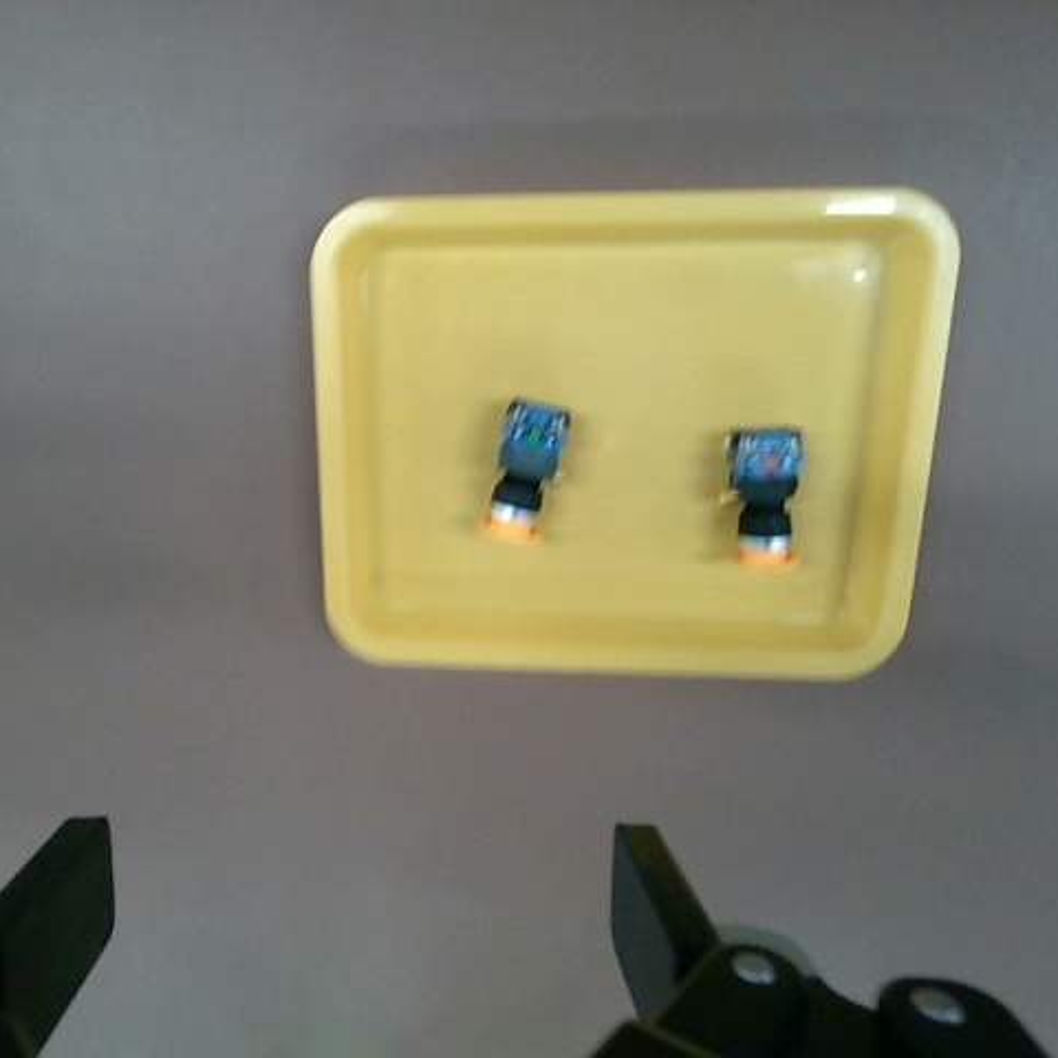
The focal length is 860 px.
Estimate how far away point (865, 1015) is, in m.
0.103
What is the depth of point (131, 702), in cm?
57.3
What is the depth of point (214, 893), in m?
0.605
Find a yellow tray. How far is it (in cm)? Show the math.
Pixel: (631, 646)
Edge pixels: (318, 434), (935, 434)
Size in pixels = 935 - 318 = 617 px
Physical size ≈ 33.6 cm
Distance = focal length · physical size / size in pixels = 860 · 33.6 / 617 = 46.8 cm
